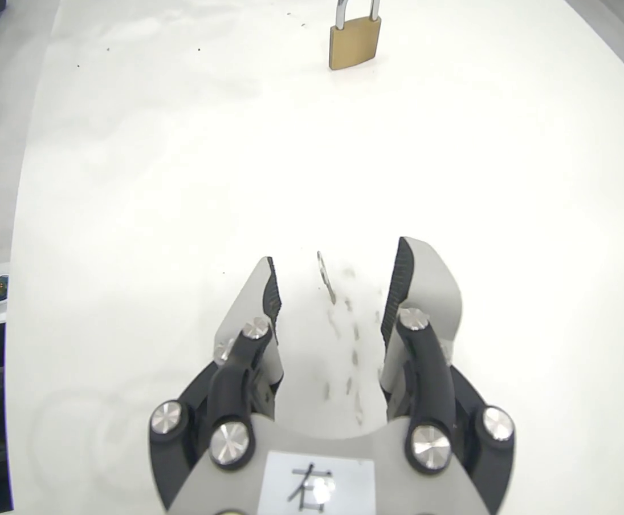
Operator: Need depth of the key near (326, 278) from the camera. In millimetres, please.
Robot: 165
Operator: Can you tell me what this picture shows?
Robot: An open two-fingered gripper reaches over a white surface with a small, thin metallic object between its fingers and a padlock farther away.
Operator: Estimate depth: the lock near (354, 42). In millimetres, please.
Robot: 219
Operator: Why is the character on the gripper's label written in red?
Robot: The character isn't red; it's written in black.
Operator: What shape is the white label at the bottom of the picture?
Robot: The label looks rectangular.
